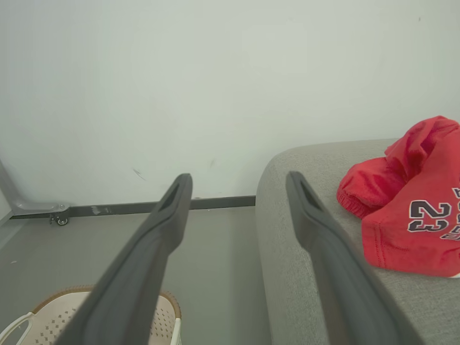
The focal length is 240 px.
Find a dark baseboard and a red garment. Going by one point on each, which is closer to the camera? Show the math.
Dark baseboard: at (235, 201), depth ≈ 93.5 cm
Red garment: at (414, 190), depth ≈ 21.9 cm
Compare the depths: 21.9 < 93.5
Closer: red garment
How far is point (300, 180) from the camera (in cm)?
9.8
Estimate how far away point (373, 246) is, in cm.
24.3
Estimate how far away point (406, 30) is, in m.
0.59
